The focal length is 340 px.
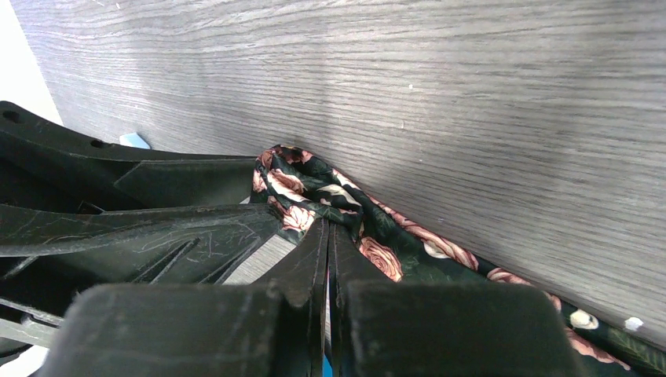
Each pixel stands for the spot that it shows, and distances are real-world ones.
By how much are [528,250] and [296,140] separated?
0.343 ft

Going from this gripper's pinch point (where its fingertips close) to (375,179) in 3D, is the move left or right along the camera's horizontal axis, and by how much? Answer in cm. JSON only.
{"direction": "right", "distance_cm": 1.9}

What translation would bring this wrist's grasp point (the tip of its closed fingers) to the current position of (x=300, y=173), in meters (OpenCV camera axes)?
(-0.012, -0.024, 0.001)

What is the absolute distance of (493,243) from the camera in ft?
0.379

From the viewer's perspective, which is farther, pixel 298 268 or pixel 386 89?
pixel 386 89

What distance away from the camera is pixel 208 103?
19.8 cm

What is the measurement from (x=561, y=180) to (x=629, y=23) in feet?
0.130

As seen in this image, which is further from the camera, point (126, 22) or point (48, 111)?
point (48, 111)

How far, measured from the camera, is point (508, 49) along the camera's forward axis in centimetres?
9.1

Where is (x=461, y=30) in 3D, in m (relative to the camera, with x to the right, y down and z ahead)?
(0.036, -0.046, 0.096)

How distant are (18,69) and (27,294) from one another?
508 mm

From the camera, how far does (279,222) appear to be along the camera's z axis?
15.0cm

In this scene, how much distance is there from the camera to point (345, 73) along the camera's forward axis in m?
0.128

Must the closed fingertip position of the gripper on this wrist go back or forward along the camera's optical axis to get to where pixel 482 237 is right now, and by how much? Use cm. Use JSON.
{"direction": "back", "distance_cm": 3.2}

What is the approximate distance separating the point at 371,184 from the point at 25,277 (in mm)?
132

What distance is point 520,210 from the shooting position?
0.346ft

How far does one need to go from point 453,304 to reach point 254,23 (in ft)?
0.494

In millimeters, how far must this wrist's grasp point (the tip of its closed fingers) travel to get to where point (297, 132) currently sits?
47

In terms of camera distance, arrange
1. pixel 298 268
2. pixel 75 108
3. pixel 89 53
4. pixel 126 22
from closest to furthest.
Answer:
pixel 298 268
pixel 126 22
pixel 89 53
pixel 75 108

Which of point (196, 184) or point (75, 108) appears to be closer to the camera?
point (196, 184)

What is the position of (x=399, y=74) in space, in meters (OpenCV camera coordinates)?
(0.022, -0.039, 0.114)

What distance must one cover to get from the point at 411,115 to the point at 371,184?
3.5 centimetres

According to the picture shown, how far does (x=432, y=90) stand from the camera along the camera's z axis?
109 mm

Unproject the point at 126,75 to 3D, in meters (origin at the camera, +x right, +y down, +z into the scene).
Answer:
(-0.158, -0.087, 0.256)

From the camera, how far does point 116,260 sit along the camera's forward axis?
135 millimetres

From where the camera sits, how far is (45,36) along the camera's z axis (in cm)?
34.8

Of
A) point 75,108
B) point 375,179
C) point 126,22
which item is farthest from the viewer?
point 75,108
